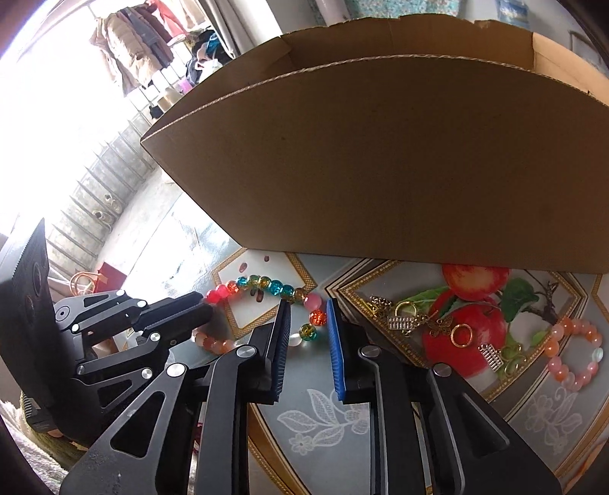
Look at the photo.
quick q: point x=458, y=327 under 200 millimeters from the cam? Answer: yes
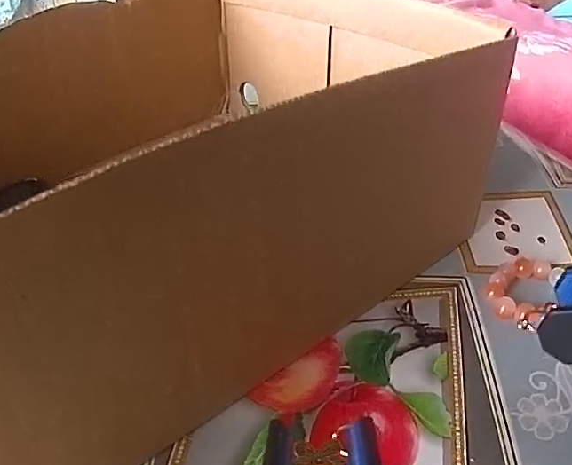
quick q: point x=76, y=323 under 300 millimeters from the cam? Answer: yes
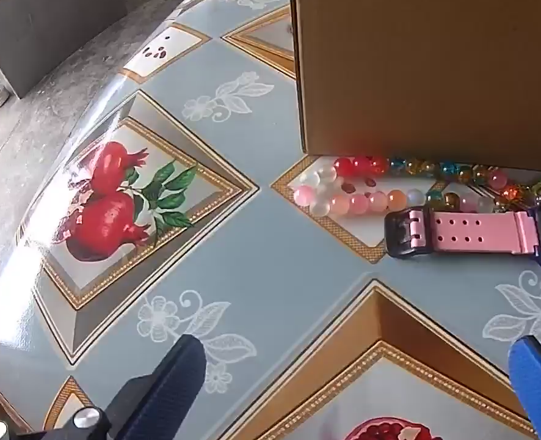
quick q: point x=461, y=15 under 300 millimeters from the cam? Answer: yes
